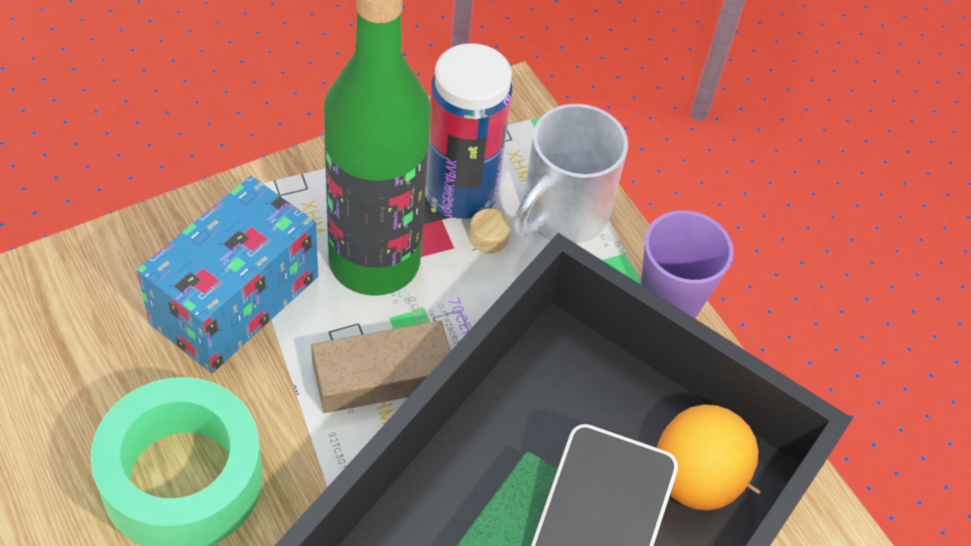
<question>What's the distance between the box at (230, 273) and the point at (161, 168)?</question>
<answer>approximately 97.5 cm</answer>
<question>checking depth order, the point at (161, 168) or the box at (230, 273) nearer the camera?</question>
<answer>the box at (230, 273)</answer>
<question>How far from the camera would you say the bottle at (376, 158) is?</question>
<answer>approximately 93.7 cm</answer>
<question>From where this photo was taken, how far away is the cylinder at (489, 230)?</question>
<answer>approximately 110.0 cm</answer>
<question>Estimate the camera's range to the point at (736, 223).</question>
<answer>approximately 193.9 cm</answer>
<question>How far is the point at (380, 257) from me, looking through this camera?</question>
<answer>approximately 103.6 cm</answer>
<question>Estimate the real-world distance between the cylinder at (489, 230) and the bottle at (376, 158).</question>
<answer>approximately 18.7 cm</answer>
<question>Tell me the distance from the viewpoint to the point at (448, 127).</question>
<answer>approximately 103.3 cm</answer>
